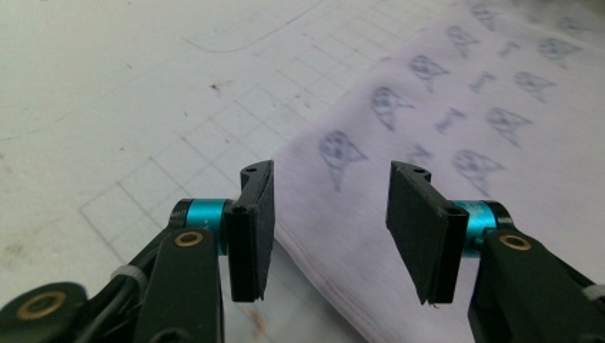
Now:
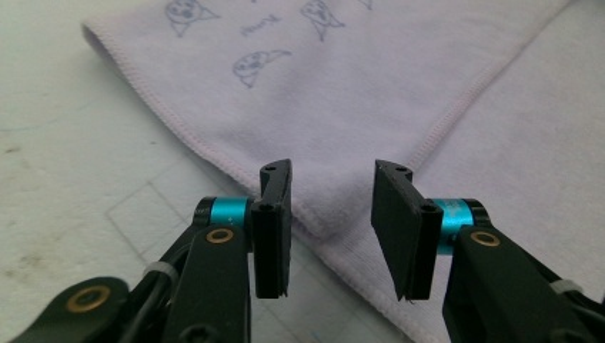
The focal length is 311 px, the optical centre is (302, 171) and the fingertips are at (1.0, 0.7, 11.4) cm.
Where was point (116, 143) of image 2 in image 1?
[89, 150]
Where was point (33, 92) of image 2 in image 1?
[15, 106]
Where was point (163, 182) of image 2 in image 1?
[130, 182]
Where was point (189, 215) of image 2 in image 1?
[154, 211]
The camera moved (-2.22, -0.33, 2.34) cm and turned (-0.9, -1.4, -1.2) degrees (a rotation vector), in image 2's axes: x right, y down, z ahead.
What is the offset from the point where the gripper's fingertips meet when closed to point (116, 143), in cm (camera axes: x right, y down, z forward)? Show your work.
Match in image 1: (89, 150)
Lens distortion: small
Corrected for the turn = (89, 150) rotated by (0.9, 1.4, 1.2) degrees = (100, 141)
Parallax in x = 100 - 116 = -16 px
Pixels from centre = 100 - 302 = -202 px
Depth = (focal length * move right - pixels from centre * move ahead) / parallax = (311 * (-2.22) - (-202) * 2.34) / (-16) = (-690.42 - (-472.68)) / (-16) = -217.74 / (-16) = 13.6 cm
Right of the camera = (x - centre x) * depth / focal length = (116 - 302) * 13.6 / 311 = -8.1 cm
Down from the camera = (y - centre y) * depth / focal length = (143 - 171) * 13.6 / 311 = -1.2 cm
Offset = (right, down, depth) - fingertips = (-8.1, -1.2, 13.6) - (1.0, 0.7, 11.4) = (-9.1, -1.9, 2.2) cm
Is that point where the fingertips would close? no
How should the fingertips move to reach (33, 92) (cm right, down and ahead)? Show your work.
Match in image 1: (15, 106)
Lens distortion: small
Corrected for the turn = (15, 106) rotated by (0.9, 1.4, 1.2) degrees = (29, 97)
Parallax in y = 97 - 92 = 5 px, too small to triangulate
Depth ~ 14.9 cm
Right of the camera ~ -13.1 cm
Down from the camera ~ -3.9 cm
Offset = (right, down, depth) - fingertips = (-13.1, -3.9, 14.9) - (1.0, 0.7, 11.4) = (-14.1, -4.6, 3.5) cm
Is that point where the fingertips would close? no
